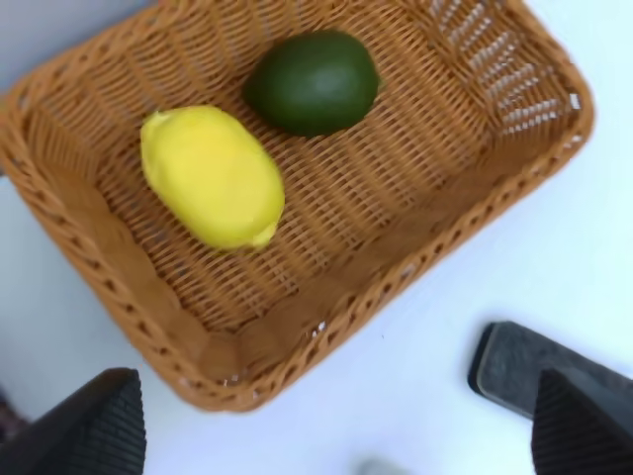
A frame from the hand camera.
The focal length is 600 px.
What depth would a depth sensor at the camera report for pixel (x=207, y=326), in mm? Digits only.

352

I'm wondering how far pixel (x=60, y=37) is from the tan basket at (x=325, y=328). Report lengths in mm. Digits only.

231

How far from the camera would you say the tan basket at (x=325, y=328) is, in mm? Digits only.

298

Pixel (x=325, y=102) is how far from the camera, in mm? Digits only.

336

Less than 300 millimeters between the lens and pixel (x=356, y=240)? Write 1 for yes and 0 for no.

0

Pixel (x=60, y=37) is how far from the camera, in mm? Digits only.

354

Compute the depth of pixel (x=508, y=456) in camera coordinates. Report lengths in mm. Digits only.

382

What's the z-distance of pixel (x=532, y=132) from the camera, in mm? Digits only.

376

